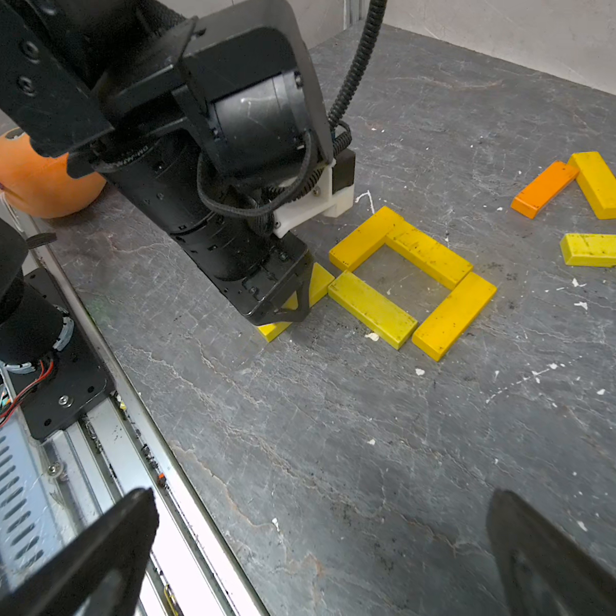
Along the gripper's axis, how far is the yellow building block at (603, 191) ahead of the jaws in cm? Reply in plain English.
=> Depth-wise, along the approach, the yellow building block at (603, 191) lies in front of the fingers by 33.1 cm.
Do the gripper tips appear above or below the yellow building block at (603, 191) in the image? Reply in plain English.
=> In the image, the gripper tips are below the yellow building block at (603, 191).
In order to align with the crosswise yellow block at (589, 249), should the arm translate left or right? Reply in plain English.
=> The side of the gripper that the crosswise yellow block at (589, 249) is on is the right.
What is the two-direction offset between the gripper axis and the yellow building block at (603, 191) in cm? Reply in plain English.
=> Lining up the fingers on the yellow building block at (603, 191) means moving them 30.1 cm to the right and 2.6 cm up.
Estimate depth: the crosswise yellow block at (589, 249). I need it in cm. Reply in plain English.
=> The crosswise yellow block at (589, 249) has a depth from the camera of 33.8 cm.
